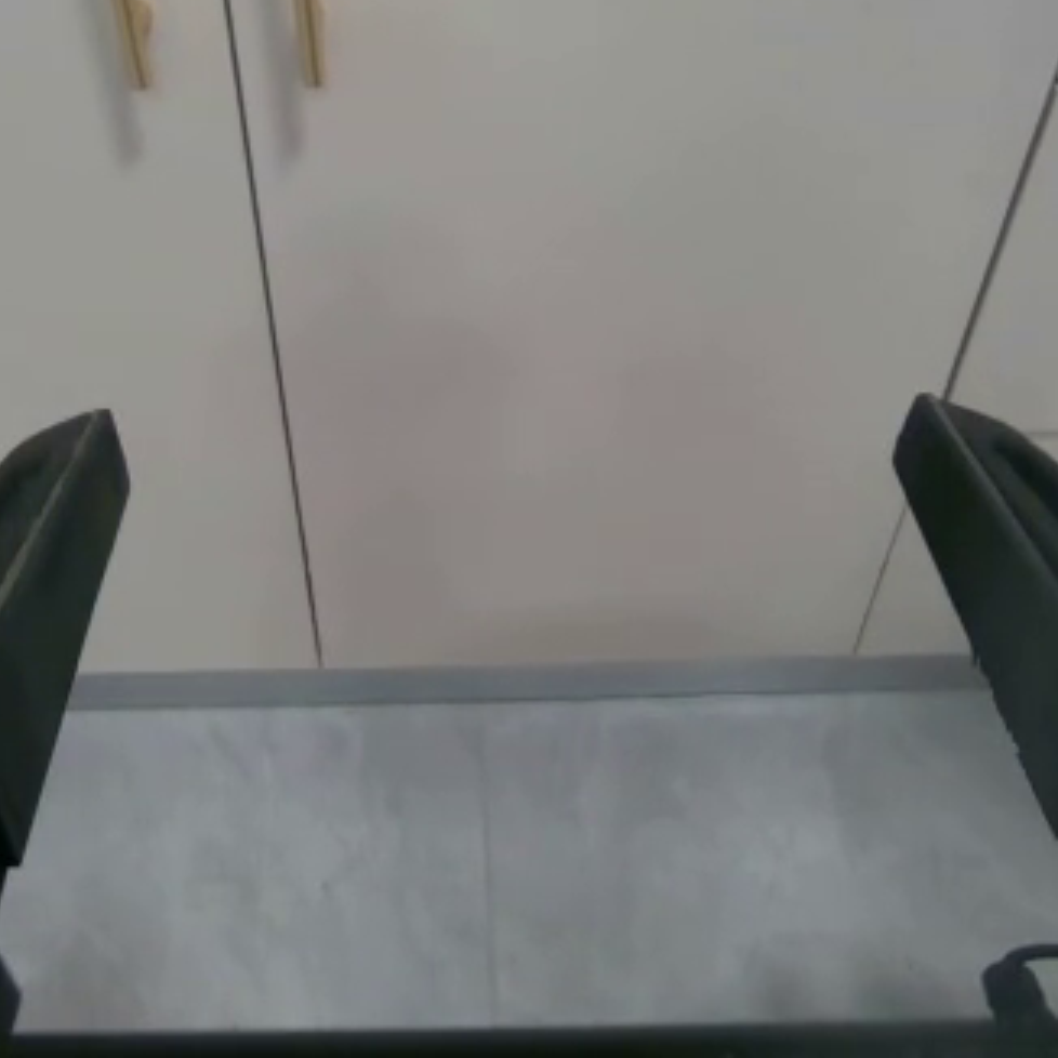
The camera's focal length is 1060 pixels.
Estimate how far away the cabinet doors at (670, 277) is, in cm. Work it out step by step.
Physical size ~ 38.3 cm
Edges: (274, 277), (975, 277)
Size in the image = 975 - 274 = 701 px
Distance from the camera = focal length * physical size / size in the image = 1060 * 38.3 / 701 = 57.9 cm
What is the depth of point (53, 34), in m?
0.48
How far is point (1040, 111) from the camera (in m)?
0.52
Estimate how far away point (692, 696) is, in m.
0.87
